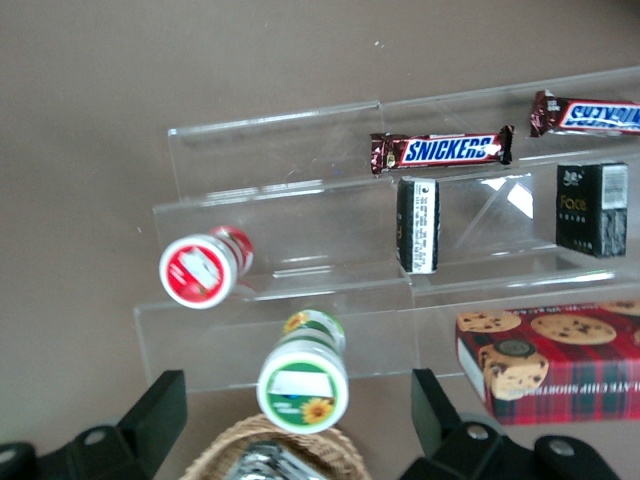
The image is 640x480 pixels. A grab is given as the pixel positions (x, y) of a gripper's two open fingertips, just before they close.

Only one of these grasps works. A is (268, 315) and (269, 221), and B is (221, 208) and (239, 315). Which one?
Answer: B

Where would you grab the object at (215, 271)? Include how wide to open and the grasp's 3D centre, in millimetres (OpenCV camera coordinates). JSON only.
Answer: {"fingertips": [[183, 224], [236, 304]], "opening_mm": 79, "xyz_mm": [-94, 20, 317]}

